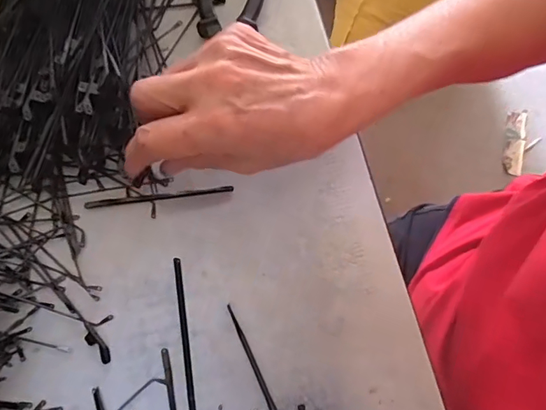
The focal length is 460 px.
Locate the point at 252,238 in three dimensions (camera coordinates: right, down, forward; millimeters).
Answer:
(-14, 23, 312)

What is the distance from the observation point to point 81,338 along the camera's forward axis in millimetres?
290

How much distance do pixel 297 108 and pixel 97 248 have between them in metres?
0.162

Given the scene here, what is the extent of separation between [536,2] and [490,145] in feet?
3.298

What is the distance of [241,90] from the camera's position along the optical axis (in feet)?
0.793

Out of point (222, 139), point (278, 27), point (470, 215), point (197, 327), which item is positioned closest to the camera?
point (222, 139)

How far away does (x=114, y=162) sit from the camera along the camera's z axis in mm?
328

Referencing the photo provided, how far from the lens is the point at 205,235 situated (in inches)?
12.30

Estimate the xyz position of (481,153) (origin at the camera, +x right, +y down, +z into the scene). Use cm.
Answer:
(55.4, -13.7, 122.0)

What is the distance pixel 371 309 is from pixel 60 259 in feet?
0.678

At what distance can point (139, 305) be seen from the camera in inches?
11.73

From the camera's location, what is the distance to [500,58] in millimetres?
307

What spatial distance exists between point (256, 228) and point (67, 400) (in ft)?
0.513

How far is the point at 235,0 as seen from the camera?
14.27 inches

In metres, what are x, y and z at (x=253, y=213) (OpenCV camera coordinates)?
(-0.013, 0.006, 0.317)

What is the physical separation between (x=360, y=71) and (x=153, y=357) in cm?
21.5

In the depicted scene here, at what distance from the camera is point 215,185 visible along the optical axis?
32.3cm

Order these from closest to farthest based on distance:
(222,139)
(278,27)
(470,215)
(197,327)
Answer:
(222,139) → (197,327) → (278,27) → (470,215)

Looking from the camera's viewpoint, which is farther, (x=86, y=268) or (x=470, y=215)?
(x=470, y=215)

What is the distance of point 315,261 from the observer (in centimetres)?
31.0

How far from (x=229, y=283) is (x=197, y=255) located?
0.029 metres

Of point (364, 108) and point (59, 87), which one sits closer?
point (364, 108)

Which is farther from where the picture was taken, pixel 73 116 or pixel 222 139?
pixel 73 116
